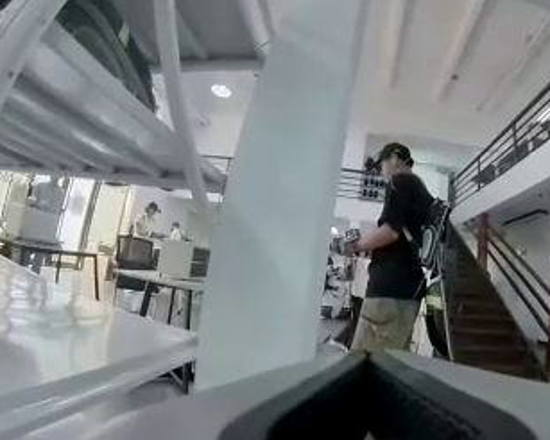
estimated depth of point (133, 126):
487 millimetres
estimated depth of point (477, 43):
3486 millimetres
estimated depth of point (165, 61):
428 millimetres
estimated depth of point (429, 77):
4873 millimetres
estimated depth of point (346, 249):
1384 millimetres
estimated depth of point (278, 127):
598 millimetres
